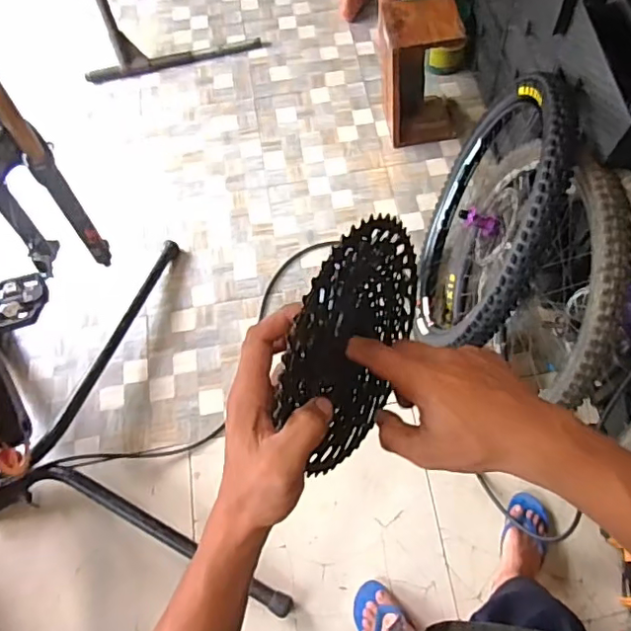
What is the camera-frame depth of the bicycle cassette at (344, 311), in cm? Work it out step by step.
Opposite edges: (394, 216), (308, 476)
Actual span parallel to the image plane ≈ 20.8 cm
Span in the image = √((394 − 308)² + (476 − 216)²) = 274 px
Focal length ≈ 560 px
Depth = focal length × actual span / span in the image = 560 × 20.8 / 274 = 42.5 cm
